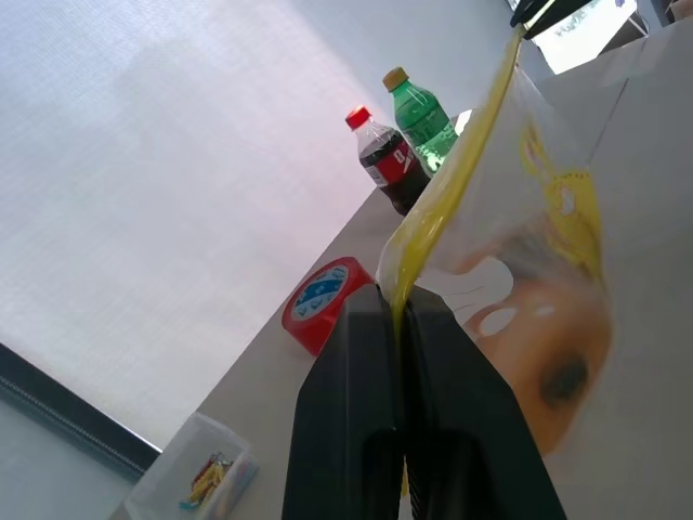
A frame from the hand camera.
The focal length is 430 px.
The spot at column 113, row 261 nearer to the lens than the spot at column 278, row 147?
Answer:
Yep.
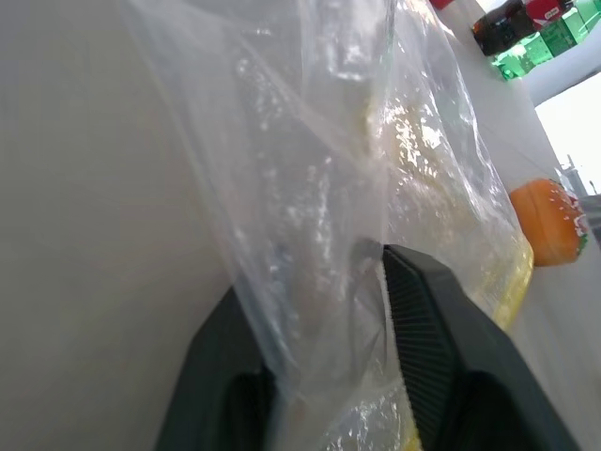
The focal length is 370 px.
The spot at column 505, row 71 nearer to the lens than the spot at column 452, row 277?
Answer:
Nope.
